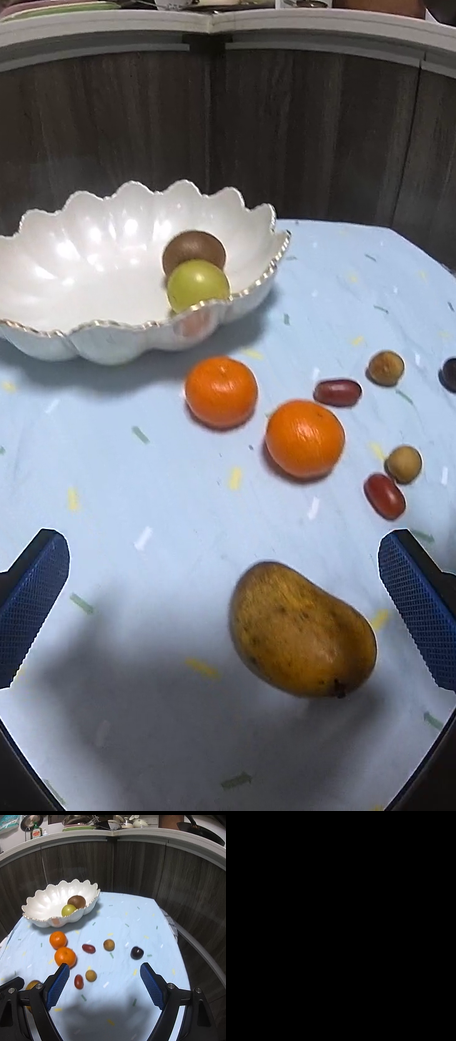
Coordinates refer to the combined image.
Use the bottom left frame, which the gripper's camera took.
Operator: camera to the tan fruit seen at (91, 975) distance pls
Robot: 184 mm.
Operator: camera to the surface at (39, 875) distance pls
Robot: 435 mm.
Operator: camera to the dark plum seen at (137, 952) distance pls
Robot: 223 mm.
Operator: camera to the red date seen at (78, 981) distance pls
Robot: 175 mm.
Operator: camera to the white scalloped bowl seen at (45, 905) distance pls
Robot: 369 mm.
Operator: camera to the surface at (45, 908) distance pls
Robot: 362 mm.
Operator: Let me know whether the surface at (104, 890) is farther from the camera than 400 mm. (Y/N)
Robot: Y.
